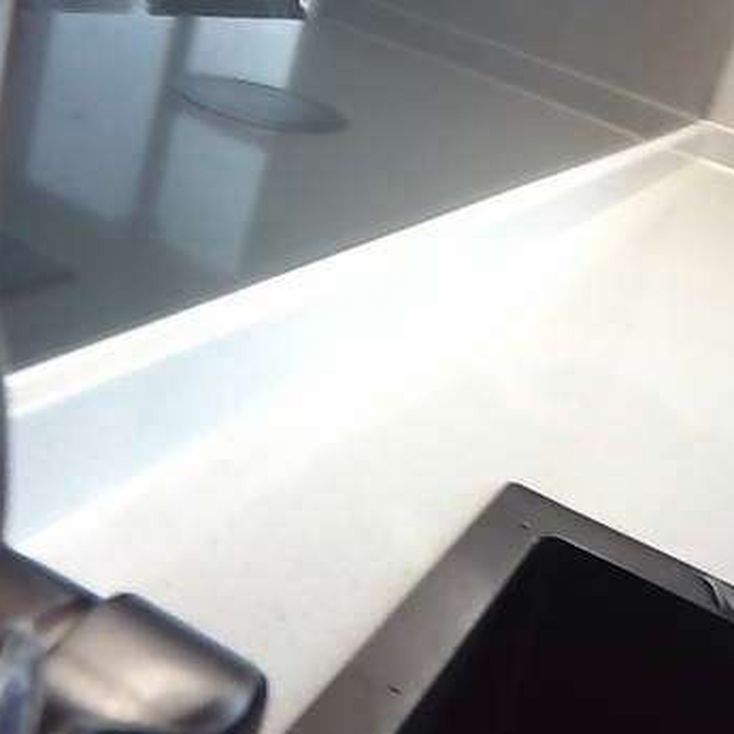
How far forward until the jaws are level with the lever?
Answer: about 3.0 centimetres
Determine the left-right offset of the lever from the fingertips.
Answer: left: 4.4 centimetres
